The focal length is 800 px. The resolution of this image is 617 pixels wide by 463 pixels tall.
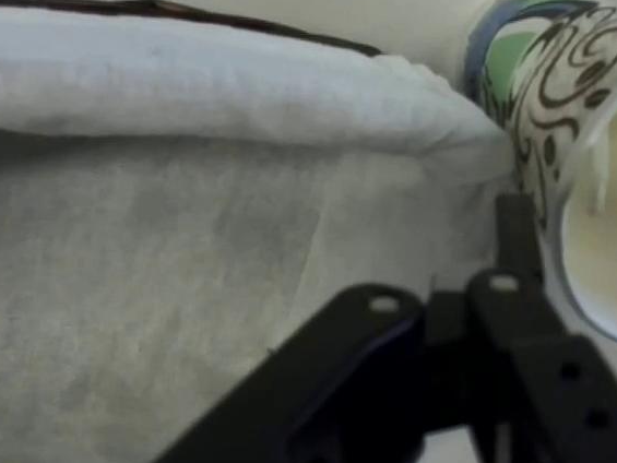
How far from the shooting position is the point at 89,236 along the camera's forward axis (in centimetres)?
26.3

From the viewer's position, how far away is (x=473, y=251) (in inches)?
7.97

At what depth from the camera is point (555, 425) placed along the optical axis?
0.087 m

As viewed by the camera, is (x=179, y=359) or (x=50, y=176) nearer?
(x=50, y=176)

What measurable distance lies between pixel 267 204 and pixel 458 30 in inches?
3.40

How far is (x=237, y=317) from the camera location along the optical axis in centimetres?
28.7

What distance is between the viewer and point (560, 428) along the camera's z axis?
0.086 metres

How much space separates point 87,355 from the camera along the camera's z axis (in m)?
0.278

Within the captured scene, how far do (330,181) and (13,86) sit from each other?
0.389 ft

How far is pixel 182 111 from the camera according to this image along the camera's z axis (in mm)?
174

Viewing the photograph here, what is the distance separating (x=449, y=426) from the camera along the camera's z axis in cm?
12.4

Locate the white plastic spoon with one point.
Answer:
(600, 173)

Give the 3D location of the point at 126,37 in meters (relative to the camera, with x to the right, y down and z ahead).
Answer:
(-0.037, -0.041, 0.175)

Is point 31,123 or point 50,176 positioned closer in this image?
point 31,123

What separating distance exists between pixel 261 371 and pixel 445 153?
0.096 meters

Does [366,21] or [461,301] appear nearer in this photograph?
[461,301]

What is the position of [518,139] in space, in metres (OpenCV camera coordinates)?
(0.055, -0.024, 0.206)
